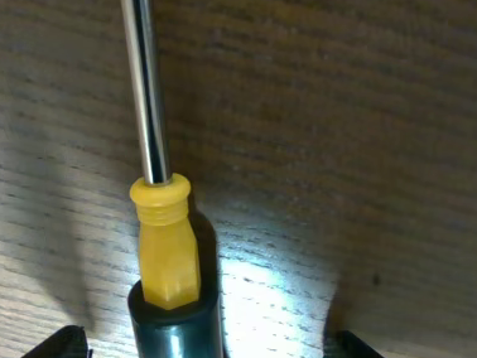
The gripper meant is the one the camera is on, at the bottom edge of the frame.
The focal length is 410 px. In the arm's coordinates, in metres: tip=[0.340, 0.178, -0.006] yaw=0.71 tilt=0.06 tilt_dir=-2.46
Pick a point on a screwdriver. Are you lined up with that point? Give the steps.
Screwdriver: at (165, 248)
Going straight down, the gripper lands at: (204, 350)
Error right in the image: about -0.007 m
Error up in the image: about 0.032 m
Image right, in the arm's axes = (cos(yaw), sin(yaw)) = (cos(0.71), sin(0.71)) = (0.758, 0.652)
Image up, in the arm's axes = (-sin(yaw), cos(yaw)) = (-0.652, 0.758)
Move = error right * image right + error up * image up = -0.007 * (0.758, 0.652) + 0.032 * (-0.652, 0.758) = (-0.026, 0.020) m
Goal = tip + move = (0.340, 0.178) + (-0.026, 0.020) = (0.314, 0.198) m
Distance to move = sqrt((-0.026)^2 + 0.020^2) = 0.033 m
Lined up (within 0.02 m)? 0.033 >= 0.02, so no
